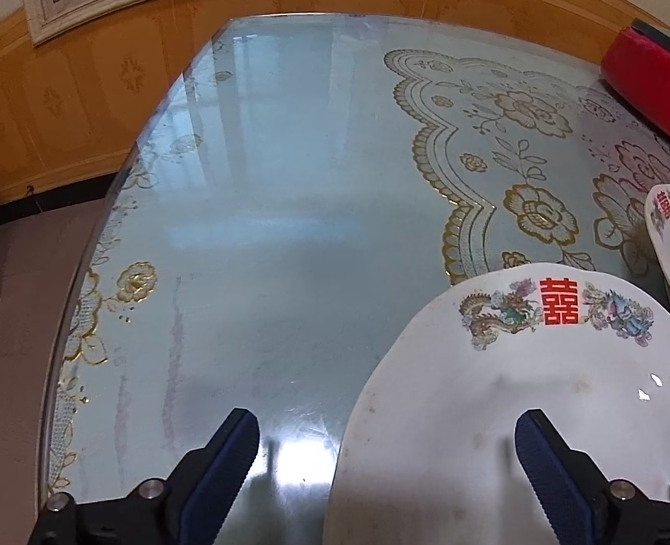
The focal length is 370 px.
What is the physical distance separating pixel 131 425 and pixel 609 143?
1.479 feet

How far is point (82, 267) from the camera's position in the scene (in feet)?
0.595

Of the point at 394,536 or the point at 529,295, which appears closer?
the point at 394,536

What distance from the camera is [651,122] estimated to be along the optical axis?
0.334 metres

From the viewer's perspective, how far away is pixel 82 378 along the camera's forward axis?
0.468ft

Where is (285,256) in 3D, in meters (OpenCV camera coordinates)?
(-0.025, -0.008, 0.184)

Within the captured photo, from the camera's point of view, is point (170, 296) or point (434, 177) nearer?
point (170, 296)

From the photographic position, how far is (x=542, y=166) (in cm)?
24.4

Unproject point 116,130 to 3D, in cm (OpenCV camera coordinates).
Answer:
(-86.3, -56.5, 116.9)

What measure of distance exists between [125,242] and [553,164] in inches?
12.15

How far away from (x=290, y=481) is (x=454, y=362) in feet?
0.250

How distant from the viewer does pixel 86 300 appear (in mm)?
168

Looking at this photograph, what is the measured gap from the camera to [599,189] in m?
0.234

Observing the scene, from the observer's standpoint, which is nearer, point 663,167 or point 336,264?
point 336,264

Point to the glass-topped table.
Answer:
(283, 264)

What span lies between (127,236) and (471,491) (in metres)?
0.219

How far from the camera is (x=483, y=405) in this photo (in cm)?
12.1

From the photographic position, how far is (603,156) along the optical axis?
267 mm
